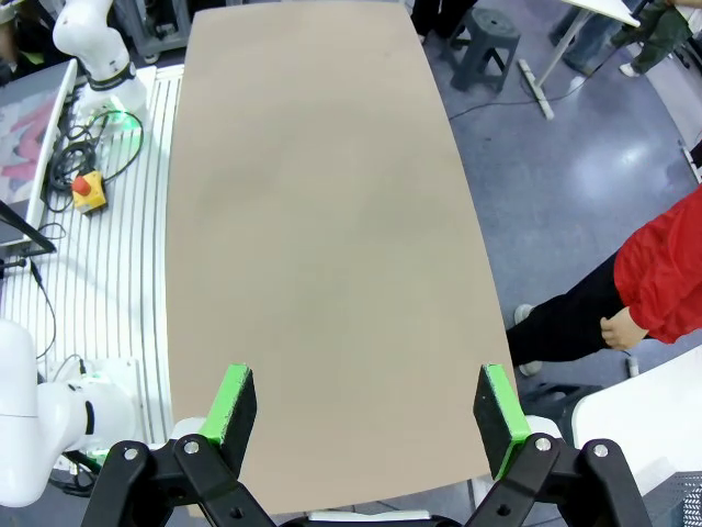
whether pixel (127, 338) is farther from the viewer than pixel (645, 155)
no

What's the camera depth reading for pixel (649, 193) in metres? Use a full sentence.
From the lens, pixel (649, 193) is about 2.1 meters away.

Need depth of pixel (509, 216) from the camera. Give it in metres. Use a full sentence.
The distance between the lens and pixel (509, 216) is 1.8 meters.

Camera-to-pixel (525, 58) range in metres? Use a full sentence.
From the lens, pixel (525, 58) is about 2.2 meters away.

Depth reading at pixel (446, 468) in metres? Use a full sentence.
The scene depth at pixel (446, 468) is 0.6 meters.

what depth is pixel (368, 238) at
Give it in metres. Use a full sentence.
Pixel (368, 238) appears at a camera distance of 0.7 meters.

